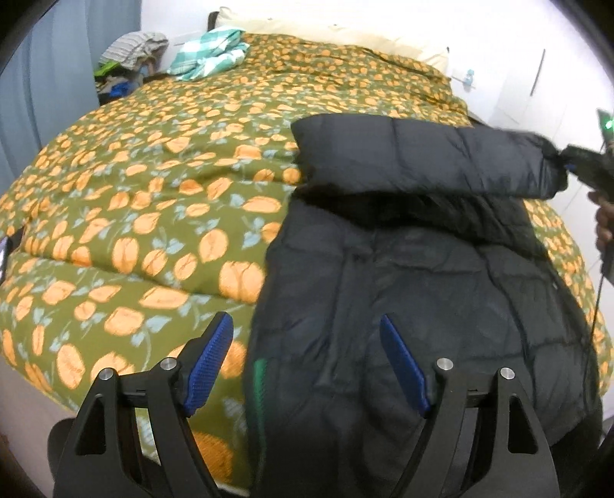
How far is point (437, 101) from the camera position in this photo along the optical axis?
36.35 inches

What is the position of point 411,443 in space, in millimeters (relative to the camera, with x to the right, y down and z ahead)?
(71, 124, 106)

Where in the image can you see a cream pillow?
(345, 32)

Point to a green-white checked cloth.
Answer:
(207,57)

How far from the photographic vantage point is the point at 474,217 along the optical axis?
0.237 metres

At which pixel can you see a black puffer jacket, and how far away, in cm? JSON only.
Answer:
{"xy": [422, 287], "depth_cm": 19.7}

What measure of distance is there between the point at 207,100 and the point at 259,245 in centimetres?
62.3

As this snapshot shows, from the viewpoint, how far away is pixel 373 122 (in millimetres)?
272

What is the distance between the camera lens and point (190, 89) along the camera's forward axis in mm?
680

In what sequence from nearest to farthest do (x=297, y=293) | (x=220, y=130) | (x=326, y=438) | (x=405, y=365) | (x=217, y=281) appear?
(x=405, y=365)
(x=326, y=438)
(x=297, y=293)
(x=217, y=281)
(x=220, y=130)

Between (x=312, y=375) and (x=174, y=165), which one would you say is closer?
(x=312, y=375)

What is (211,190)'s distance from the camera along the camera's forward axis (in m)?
0.310

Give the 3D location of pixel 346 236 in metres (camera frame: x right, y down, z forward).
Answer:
(0.042, -0.019, 0.236)

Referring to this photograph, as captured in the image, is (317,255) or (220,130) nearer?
(317,255)

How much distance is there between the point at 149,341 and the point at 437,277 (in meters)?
0.267

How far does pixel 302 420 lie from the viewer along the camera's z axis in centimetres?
11.9

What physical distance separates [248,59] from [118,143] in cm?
104.2

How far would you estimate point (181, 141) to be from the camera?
1.221ft

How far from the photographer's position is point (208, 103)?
545 mm

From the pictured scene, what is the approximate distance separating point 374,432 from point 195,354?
0.393ft
